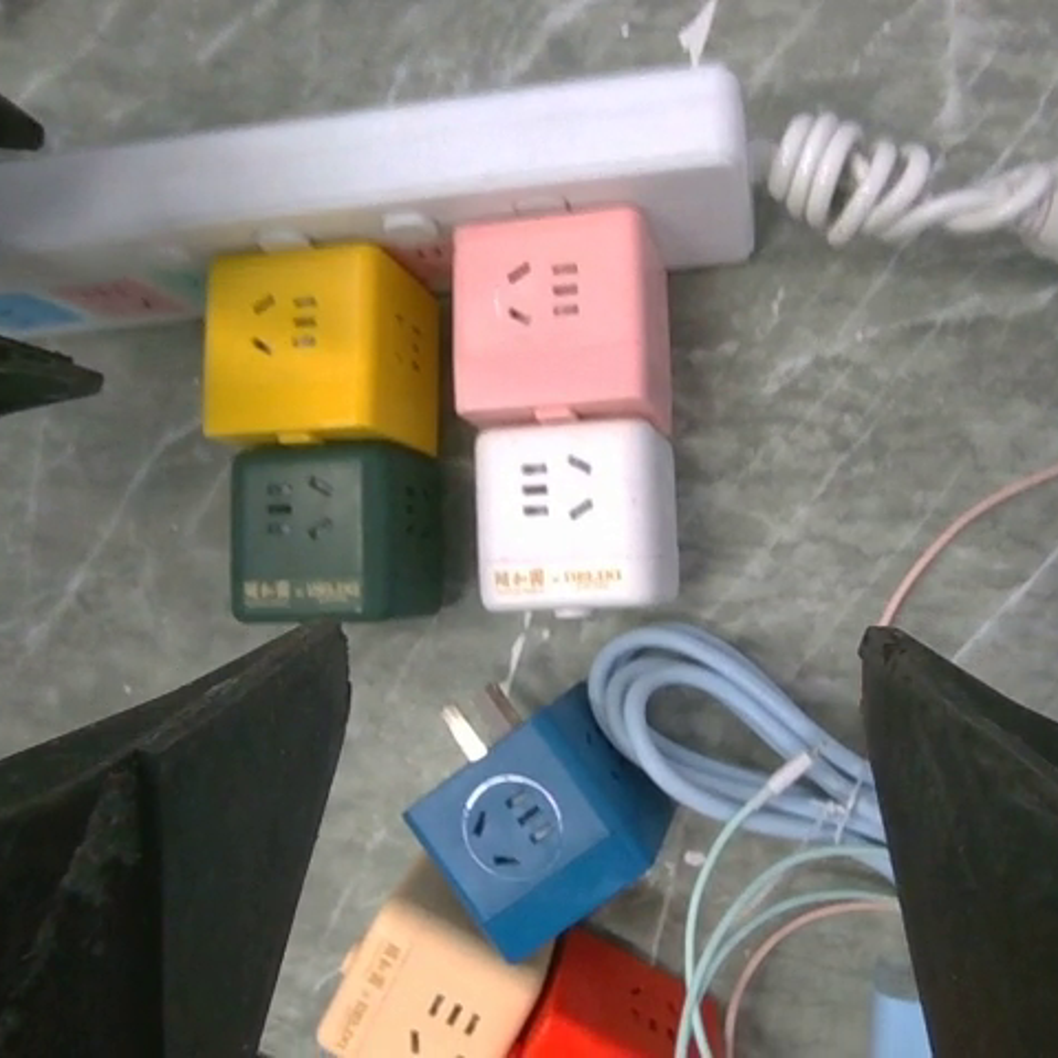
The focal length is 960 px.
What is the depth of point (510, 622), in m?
0.355
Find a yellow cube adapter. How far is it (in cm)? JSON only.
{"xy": [318, 314], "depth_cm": 29.7}
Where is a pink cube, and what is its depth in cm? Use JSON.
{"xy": [558, 281], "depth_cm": 28.6}
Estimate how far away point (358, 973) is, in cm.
29.9
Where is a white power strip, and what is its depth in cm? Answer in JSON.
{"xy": [58, 243], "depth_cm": 29.7}
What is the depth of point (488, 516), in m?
0.296
